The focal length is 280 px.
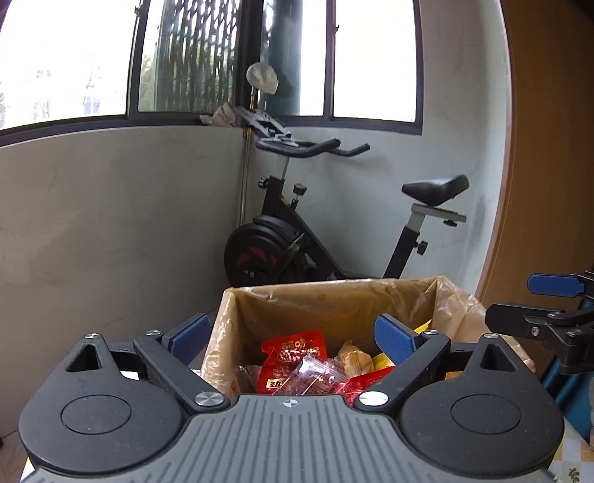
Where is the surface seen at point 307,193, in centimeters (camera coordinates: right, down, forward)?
(5.6, -25.2, 147.4)

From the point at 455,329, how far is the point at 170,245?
1.21 meters

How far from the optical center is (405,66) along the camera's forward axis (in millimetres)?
1157

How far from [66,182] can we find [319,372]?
101.7cm

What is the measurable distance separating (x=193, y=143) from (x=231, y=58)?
80.9cm

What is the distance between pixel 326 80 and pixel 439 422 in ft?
5.35

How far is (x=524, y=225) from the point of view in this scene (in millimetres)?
492

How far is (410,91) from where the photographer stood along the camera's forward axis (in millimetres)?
1192

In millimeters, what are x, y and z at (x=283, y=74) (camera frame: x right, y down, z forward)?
(-80, -1028, 1512)

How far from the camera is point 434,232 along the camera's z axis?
1.18 meters

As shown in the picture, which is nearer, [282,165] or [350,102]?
[282,165]

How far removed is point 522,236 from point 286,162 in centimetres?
92.5

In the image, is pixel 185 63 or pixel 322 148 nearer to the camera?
pixel 322 148

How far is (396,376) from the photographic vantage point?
67mm

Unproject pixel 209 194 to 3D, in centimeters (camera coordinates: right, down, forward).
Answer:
(-44.8, -24.2, 138.0)

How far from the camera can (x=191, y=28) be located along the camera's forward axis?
4.035 ft

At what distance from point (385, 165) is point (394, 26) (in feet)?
2.65

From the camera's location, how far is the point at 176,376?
66mm

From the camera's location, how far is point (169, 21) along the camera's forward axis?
3.533ft

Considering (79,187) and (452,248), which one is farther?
(452,248)

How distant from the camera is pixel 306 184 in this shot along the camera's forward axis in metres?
1.46
